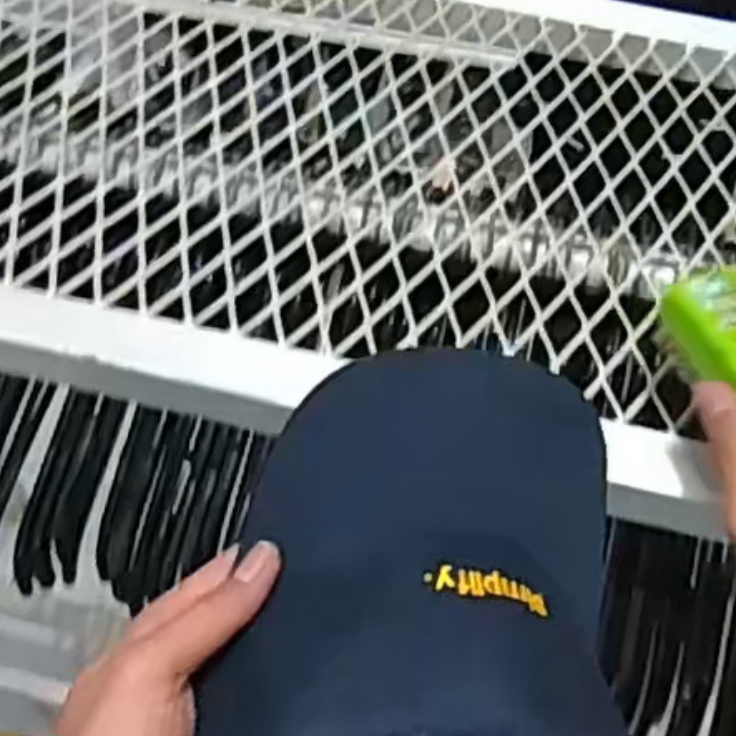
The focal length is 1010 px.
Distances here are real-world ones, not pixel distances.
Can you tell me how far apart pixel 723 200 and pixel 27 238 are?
40.5 centimetres

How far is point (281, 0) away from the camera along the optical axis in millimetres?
711

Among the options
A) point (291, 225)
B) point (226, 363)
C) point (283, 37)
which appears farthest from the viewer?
point (283, 37)

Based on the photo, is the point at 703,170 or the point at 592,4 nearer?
the point at 703,170

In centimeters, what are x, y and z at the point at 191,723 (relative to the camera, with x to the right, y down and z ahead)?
(-5.9, 12.0, 35.8)

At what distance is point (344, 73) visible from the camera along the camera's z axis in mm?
662

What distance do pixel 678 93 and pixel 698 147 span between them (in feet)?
0.163

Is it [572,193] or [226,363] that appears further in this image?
[572,193]

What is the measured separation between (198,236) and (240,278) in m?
0.041

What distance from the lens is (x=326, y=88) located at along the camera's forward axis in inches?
25.82

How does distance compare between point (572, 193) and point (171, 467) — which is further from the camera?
point (171, 467)

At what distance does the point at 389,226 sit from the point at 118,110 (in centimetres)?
19.7

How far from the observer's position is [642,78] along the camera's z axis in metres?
0.660

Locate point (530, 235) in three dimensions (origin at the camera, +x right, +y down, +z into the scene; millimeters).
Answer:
(94, -77, 576)

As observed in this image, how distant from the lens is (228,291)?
548 millimetres

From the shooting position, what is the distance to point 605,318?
540 millimetres

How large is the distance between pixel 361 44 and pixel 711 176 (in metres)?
0.251

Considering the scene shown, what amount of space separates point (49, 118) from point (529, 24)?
328 mm

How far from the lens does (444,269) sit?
0.560 meters

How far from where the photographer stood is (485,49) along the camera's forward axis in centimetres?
67.7

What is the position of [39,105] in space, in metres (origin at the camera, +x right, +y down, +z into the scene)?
(-0.209, -0.168, 0.651)

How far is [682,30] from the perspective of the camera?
0.685 m

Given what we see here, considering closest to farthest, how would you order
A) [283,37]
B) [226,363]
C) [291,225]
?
1. [226,363]
2. [291,225]
3. [283,37]
